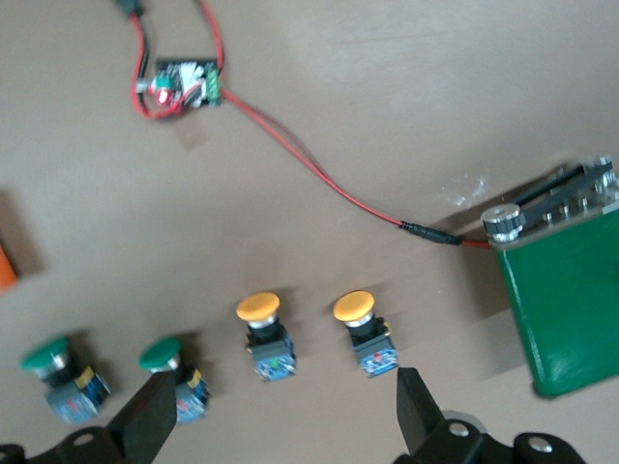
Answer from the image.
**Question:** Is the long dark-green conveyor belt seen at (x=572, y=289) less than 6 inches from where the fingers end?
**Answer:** Nope.

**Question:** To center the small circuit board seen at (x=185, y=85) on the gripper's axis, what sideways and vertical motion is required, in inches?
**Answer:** The in-plane displacement between the gripper axis and the small circuit board seen at (x=185, y=85) amounts to 3.5 inches to the left and 6.7 inches up.

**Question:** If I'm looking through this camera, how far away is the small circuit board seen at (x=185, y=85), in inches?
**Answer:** Looking through the camera, the small circuit board seen at (x=185, y=85) is about 11.6 inches away.

